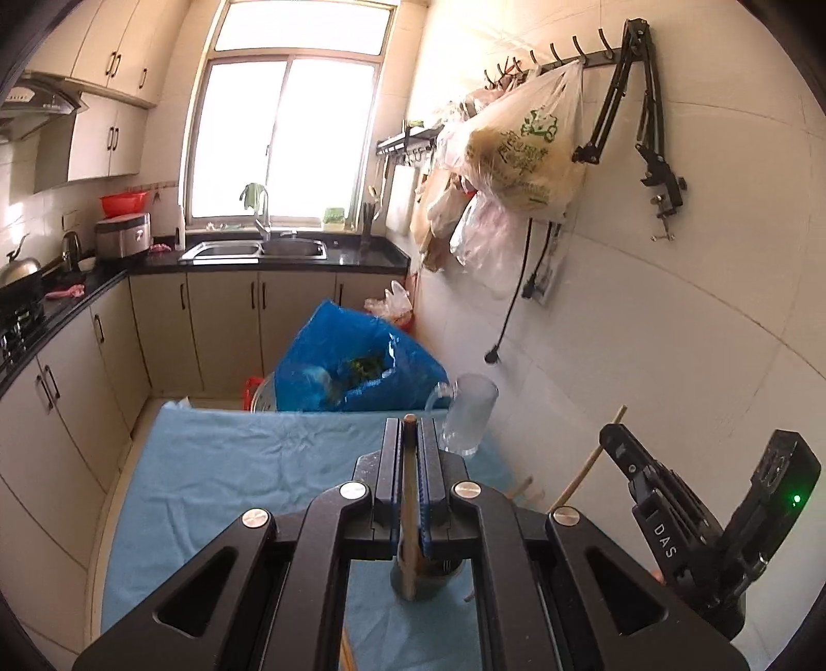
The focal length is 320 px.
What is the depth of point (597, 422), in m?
0.496
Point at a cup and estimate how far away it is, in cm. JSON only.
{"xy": [474, 395], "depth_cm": 54.7}
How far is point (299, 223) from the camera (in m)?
1.804
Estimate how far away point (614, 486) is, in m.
0.436
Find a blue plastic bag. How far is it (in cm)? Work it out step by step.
Position in the image: (314, 376)
Edge pixels: (285, 355), (430, 355)
Size in the image = 430 − 285 = 145 px
True size ≈ 40.3 cm
Distance from the camera = focal length × true size ÷ size in the image = 320 × 40.3 ÷ 145 = 88.9 cm
